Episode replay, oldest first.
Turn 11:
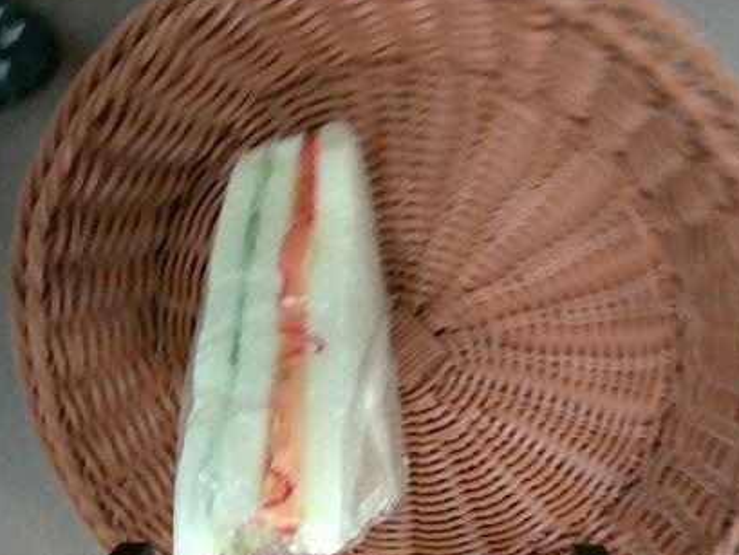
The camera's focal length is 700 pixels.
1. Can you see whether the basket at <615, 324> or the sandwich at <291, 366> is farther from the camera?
basket
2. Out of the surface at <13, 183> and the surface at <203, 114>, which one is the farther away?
surface at <13, 183>
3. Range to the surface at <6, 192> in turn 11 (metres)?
0.333
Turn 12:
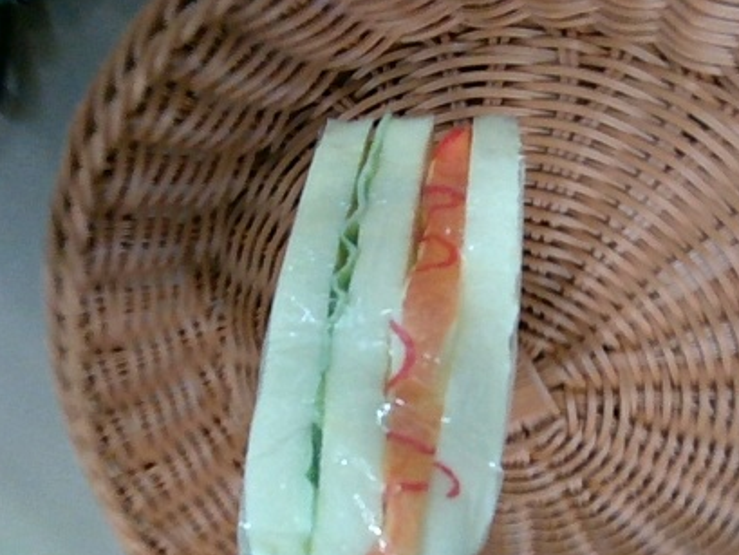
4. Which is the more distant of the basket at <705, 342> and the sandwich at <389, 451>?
basket
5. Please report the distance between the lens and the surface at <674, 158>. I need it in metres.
0.193
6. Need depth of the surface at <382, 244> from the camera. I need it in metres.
0.156
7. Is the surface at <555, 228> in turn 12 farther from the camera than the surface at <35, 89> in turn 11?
no
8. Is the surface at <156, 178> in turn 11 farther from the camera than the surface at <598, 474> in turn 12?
yes
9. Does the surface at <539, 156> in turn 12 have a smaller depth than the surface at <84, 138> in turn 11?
yes
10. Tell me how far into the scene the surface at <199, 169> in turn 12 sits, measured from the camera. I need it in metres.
0.231
